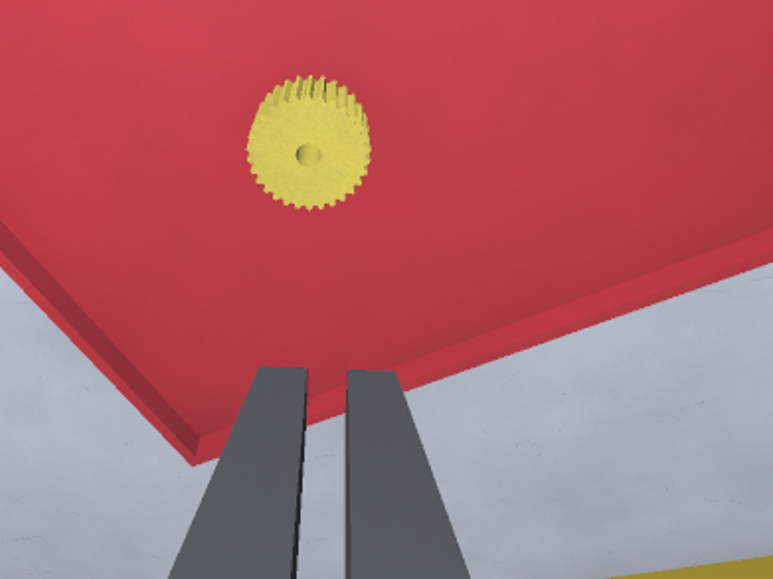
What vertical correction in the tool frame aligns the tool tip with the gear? 1.5 centimeters up
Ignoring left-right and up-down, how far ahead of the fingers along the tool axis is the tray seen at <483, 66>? 8.4 centimeters
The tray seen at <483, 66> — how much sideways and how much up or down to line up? 3.6 centimeters to the right / 2.6 centimeters up
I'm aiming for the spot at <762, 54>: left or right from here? Right
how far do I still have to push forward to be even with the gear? 6.9 centimeters
